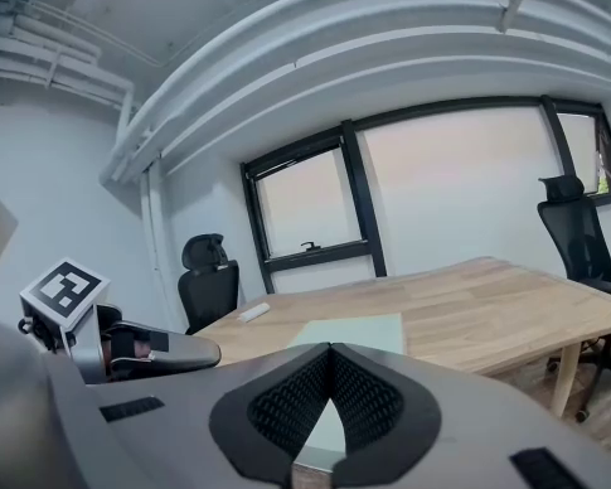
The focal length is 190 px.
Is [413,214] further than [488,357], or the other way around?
[413,214]

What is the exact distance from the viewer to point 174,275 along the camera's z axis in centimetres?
147.9

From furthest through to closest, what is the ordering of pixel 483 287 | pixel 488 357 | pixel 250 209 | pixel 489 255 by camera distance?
pixel 250 209
pixel 489 255
pixel 483 287
pixel 488 357

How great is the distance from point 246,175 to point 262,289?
0.91 meters

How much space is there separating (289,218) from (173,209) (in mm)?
1059

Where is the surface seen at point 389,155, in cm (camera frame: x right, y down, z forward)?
(55.0, -60.4, 113.1)

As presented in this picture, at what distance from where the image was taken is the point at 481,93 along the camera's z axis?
0.76m

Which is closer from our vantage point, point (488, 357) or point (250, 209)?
point (488, 357)

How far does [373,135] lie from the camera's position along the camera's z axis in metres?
1.16

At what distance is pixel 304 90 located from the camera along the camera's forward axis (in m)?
1.02

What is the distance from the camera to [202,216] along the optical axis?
4.619 ft

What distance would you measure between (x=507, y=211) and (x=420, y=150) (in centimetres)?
72.9

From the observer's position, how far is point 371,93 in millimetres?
905

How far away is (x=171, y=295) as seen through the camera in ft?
4.61

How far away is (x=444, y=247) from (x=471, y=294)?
0.74 m

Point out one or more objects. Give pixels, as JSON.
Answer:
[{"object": "board", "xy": [357, 332]}]

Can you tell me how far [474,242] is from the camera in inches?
37.53

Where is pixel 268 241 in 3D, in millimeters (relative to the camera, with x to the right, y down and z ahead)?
(-294, -25, 1540)
